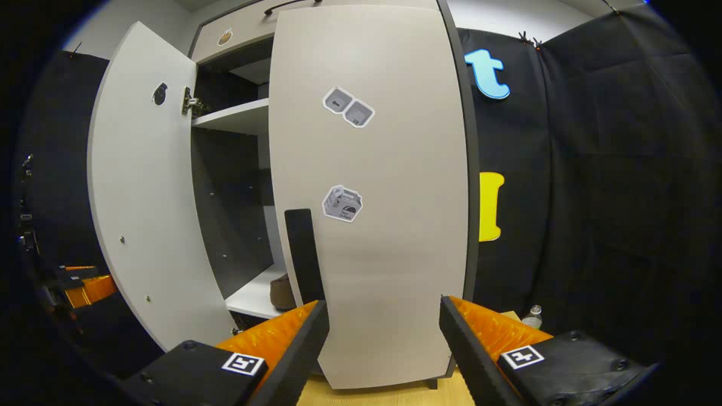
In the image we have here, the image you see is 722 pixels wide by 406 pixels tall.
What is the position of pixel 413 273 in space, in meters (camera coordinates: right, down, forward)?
(0.075, 0.116, 0.333)

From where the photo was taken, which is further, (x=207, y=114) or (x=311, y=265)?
(x=207, y=114)

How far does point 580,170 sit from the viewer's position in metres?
0.686

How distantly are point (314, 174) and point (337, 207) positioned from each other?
60mm

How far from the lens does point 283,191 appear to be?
0.331 meters

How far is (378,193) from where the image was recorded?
319 millimetres

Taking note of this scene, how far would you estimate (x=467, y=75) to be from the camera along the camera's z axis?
11.14 inches

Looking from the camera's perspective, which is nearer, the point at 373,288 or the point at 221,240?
the point at 373,288

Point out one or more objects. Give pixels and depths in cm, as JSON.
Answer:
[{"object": "small bottle", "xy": [533, 315], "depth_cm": 48.6}, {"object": "brown shoe", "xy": [281, 293], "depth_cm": 42.4}]

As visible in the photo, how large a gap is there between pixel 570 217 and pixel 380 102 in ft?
3.336

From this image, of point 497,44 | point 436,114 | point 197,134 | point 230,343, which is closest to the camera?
point 230,343

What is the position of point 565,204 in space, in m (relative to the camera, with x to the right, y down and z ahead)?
(0.897, 0.021, 0.795)

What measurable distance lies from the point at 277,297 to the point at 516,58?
1.455 meters

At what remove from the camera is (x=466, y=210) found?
0.311 m

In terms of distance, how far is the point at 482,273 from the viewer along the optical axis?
974 millimetres

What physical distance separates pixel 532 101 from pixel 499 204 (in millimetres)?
599

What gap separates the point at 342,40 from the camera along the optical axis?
285 mm

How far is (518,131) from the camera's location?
873 millimetres
